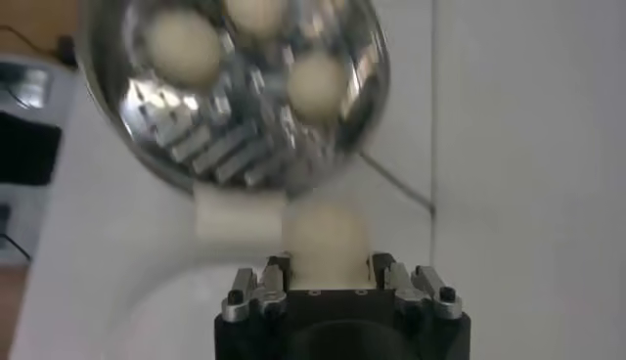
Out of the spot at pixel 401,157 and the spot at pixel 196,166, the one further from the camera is the spot at pixel 401,157.
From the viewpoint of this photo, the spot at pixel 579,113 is 70 cm away.
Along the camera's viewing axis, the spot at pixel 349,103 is 38 cm out.
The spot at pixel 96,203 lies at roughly 45 cm from the camera.
